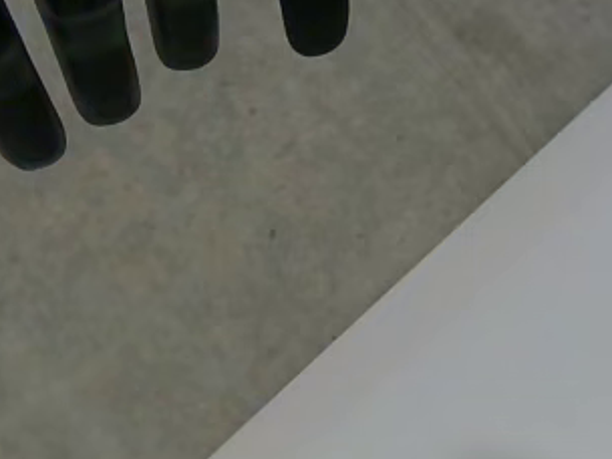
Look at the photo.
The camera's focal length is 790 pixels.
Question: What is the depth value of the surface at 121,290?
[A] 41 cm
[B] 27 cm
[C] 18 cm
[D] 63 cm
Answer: [D]

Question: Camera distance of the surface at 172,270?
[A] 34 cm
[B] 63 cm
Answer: [B]

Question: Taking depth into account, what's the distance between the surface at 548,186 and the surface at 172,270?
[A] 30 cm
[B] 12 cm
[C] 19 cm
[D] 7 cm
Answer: [A]

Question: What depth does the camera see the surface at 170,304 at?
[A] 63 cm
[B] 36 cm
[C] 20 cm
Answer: [A]

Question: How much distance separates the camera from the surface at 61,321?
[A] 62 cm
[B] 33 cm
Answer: [A]

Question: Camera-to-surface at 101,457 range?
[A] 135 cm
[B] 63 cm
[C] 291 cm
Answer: [B]

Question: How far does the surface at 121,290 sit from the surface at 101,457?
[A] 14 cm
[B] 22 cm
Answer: [A]

